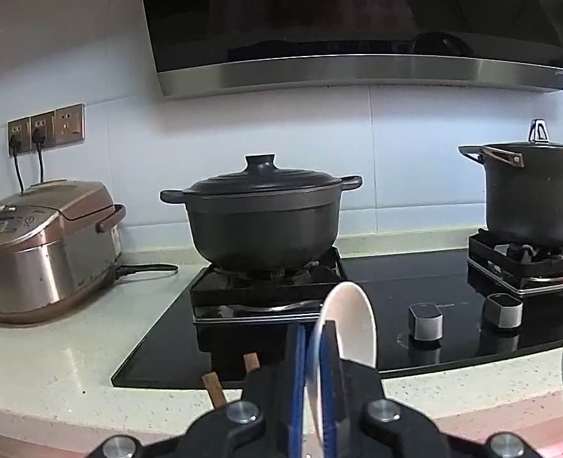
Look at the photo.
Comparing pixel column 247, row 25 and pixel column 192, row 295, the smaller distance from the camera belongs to pixel column 192, row 295.
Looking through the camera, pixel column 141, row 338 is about 49.7 centimetres away.
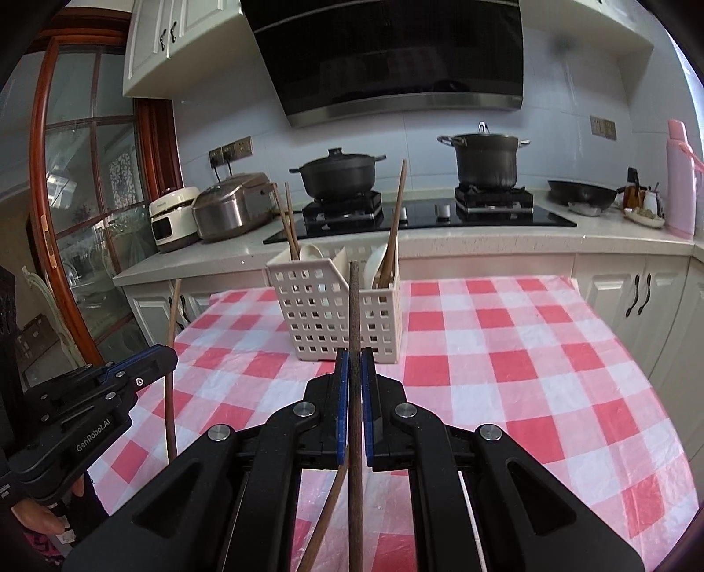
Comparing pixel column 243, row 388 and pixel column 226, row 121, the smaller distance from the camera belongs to pixel column 243, row 388.
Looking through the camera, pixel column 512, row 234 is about 46.6 centimetres away.
